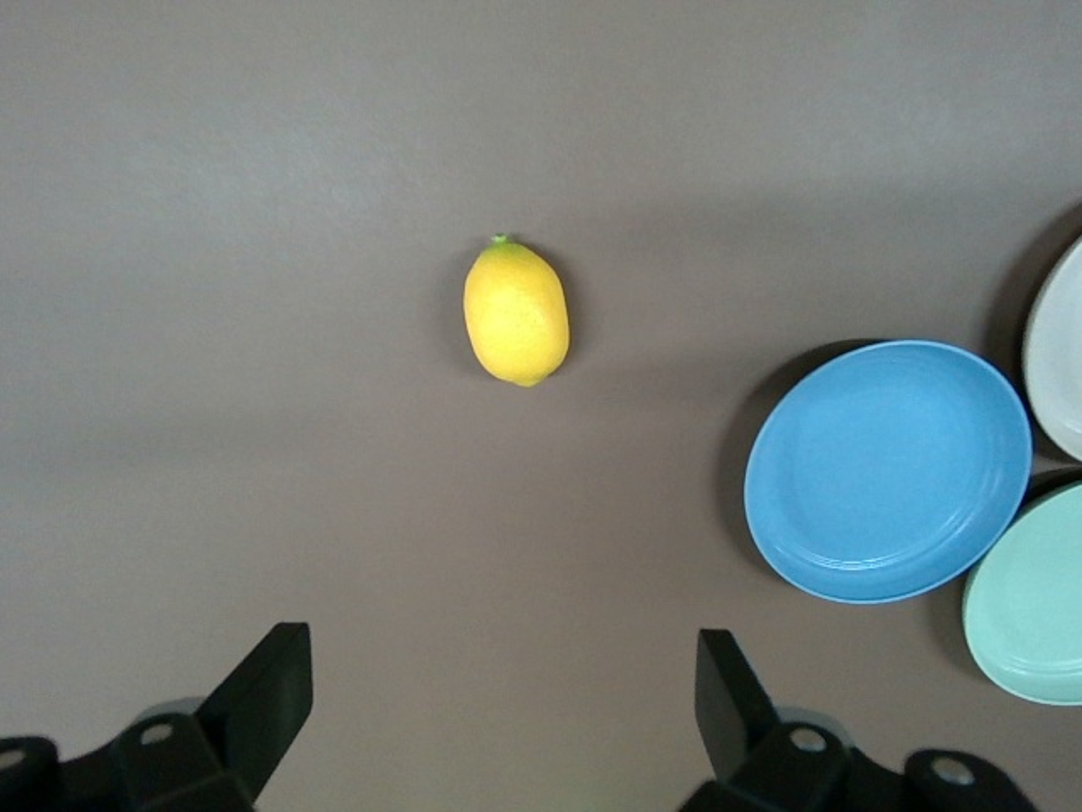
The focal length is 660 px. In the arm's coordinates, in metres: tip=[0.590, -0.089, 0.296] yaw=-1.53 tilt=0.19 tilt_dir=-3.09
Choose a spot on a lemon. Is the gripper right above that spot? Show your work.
Lemon: pixel (513, 300)
Spot straight below the gripper: (529, 382)
Offset right in the image ~ -0.007 m
Offset up in the image ~ 0.062 m
Image right, in the arm's axes = (cos(yaw), sin(yaw)) = (cos(-1.53), sin(-1.53)) = (0.041, -0.999)
Image up, in the arm's axes = (-sin(yaw), cos(yaw)) = (0.999, 0.041)
Move = offset right * image right + offset up * image up = -0.007 * (0.041, -0.999) + 0.062 * (0.999, 0.041) = (0.062, 0.010) m
Goal = tip + move = (0.590, -0.089) + (0.062, 0.010) = (0.652, -0.079) m
Distance to move = sqrt(0.062**2 + 0.010**2) = 0.063 m
Lined up (within 0.02 m)? 0.063 >= 0.02, so no
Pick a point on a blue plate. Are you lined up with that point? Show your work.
Blue plate: pixel (888, 466)
Spot straight below the gripper: (529, 382)
Offset right in the image ~ 0.255 m
Offset up in the image ~ -0.065 m
Image right, in the arm's axes = (cos(yaw), sin(yaw)) = (cos(-1.53), sin(-1.53)) = (0.041, -0.999)
Image up, in the arm's axes = (-sin(yaw), cos(yaw)) = (0.999, 0.041)
Move = offset right * image right + offset up * image up = 0.255 * (0.041, -0.999) + (-0.065) * (0.999, 0.041) = (-0.054, -0.257) m
Goal = tip + move = (0.590, -0.089) + (-0.054, -0.257) = (0.536, -0.346) m
Distance to move = sqrt((-0.054)**2 + (-0.257)**2) = 0.263 m
Lined up (within 0.02 m)? 0.263 >= 0.02, so no
